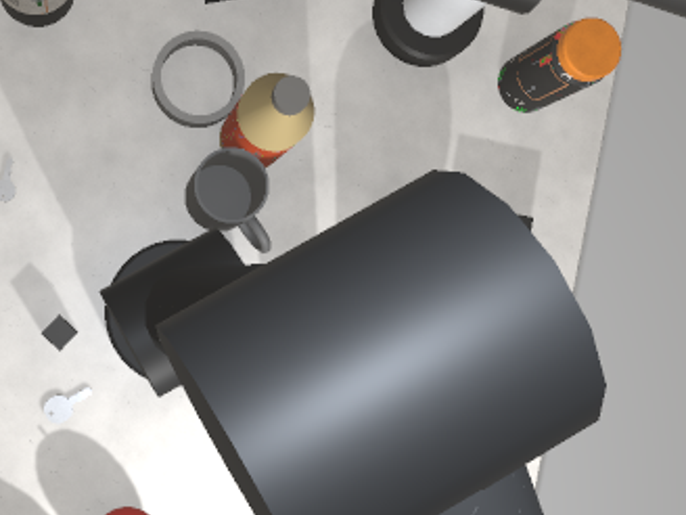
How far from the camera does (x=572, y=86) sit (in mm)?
964

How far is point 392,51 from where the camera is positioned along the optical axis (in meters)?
1.036

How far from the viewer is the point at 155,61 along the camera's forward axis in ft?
3.148

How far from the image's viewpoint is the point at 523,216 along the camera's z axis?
1042 millimetres

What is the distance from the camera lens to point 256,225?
919 mm

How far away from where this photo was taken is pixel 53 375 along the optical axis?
0.938 metres

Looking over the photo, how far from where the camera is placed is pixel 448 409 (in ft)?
1.030

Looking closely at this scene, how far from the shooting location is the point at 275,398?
11.94 inches

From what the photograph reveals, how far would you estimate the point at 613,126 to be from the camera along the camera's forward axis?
201.9 centimetres
